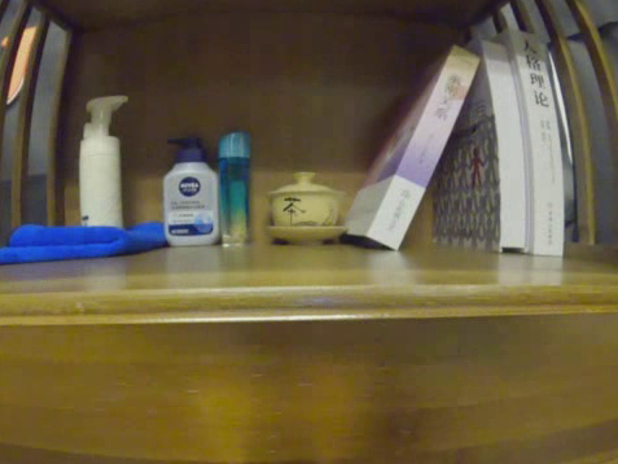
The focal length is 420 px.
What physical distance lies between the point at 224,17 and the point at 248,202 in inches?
11.87

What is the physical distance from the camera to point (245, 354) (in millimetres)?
130

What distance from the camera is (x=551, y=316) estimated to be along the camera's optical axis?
0.455 feet

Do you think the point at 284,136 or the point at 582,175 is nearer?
the point at 582,175

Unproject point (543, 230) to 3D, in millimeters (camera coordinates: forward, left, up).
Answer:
(333, -209, 13)

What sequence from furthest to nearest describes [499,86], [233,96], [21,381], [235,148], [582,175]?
[233,96] > [235,148] > [499,86] > [582,175] > [21,381]

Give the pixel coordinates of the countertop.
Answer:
(271, 281)

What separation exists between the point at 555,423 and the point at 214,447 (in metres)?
0.14

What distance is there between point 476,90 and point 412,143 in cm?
11.1

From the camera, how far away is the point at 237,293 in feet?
0.46

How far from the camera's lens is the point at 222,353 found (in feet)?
0.43

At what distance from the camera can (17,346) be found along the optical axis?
12.3 centimetres

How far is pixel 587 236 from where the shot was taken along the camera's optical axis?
30.0 cm

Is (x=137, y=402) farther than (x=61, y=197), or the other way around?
(x=61, y=197)

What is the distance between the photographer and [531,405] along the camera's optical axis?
137 millimetres

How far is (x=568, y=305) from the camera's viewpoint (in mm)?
147

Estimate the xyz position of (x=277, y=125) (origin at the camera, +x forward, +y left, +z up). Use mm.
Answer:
(483, 34, 148)

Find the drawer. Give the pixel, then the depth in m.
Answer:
[271,417], 0.130 m

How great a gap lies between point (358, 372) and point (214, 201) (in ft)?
1.12
